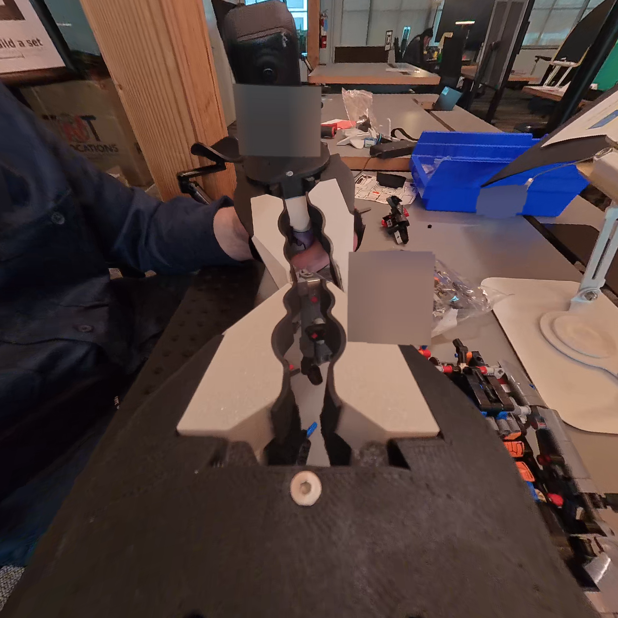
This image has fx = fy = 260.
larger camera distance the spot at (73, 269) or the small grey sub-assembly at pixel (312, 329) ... The spot at (73, 269).
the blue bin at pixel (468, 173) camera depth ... 0.489 meters.
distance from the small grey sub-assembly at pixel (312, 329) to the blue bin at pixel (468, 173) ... 0.531 meters.
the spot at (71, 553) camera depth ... 0.044 meters.
